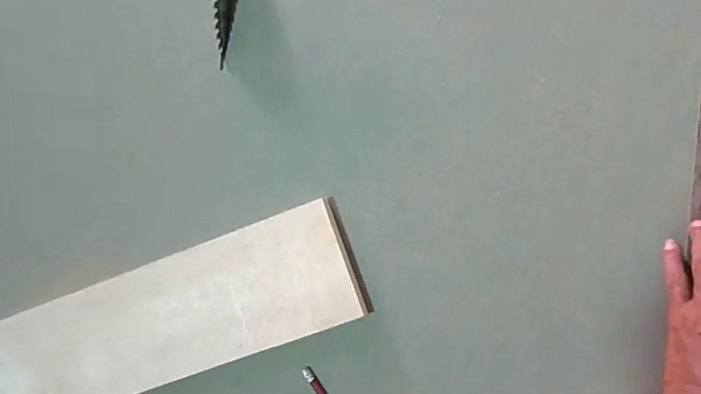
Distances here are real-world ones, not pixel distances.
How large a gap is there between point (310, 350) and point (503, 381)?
0.632 ft

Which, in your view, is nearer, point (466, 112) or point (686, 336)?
point (686, 336)

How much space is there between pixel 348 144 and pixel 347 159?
15 millimetres

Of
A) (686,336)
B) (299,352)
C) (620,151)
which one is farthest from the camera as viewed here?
(299,352)

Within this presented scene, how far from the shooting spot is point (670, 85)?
44.4 cm

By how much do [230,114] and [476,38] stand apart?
25.6 centimetres

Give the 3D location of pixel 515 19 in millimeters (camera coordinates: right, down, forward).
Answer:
(155, -165, 477)

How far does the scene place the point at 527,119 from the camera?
468 millimetres

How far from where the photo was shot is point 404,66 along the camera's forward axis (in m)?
0.499

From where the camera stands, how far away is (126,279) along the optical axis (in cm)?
54.9

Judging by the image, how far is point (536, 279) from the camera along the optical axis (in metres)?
0.459

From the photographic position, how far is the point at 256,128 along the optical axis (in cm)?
53.0

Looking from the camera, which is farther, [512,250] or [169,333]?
[169,333]

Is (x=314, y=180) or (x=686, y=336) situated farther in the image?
(x=314, y=180)

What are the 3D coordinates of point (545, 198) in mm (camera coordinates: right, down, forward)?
(183, 1, 460)

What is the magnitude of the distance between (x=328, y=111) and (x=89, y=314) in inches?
13.27

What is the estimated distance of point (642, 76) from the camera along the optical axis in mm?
451

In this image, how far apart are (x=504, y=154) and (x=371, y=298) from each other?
0.620 feet

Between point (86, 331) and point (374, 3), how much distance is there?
18.02 inches

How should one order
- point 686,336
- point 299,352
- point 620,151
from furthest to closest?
point 299,352 > point 620,151 > point 686,336

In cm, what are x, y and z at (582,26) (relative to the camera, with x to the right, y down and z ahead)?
(21.6, -15.7, 46.6)

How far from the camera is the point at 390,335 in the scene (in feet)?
1.597

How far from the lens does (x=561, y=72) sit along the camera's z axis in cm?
46.6
